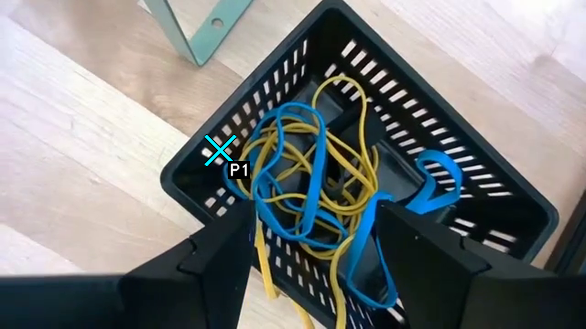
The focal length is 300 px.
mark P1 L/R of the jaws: Left.
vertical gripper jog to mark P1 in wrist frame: 1.0 centimetres up.
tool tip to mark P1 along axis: 4.3 centimetres.
